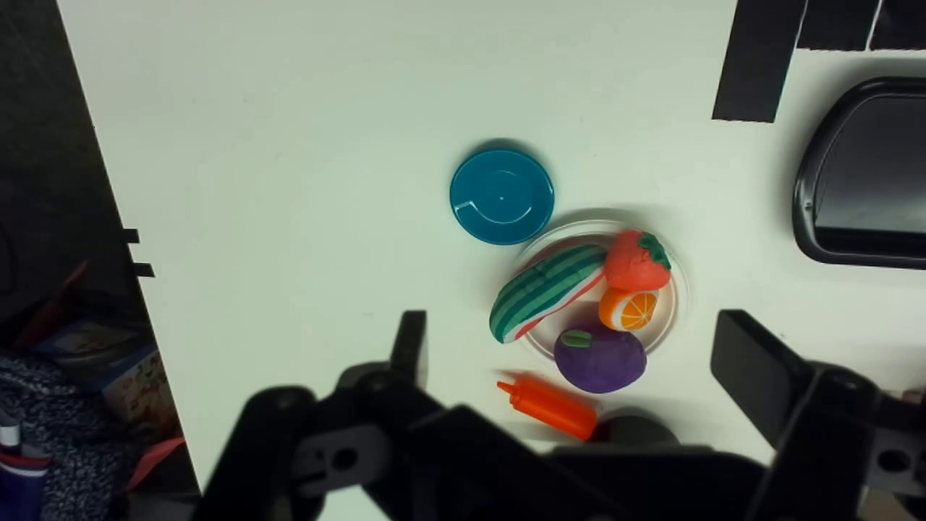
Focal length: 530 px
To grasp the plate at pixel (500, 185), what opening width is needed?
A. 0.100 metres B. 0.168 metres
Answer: A. 0.100 metres
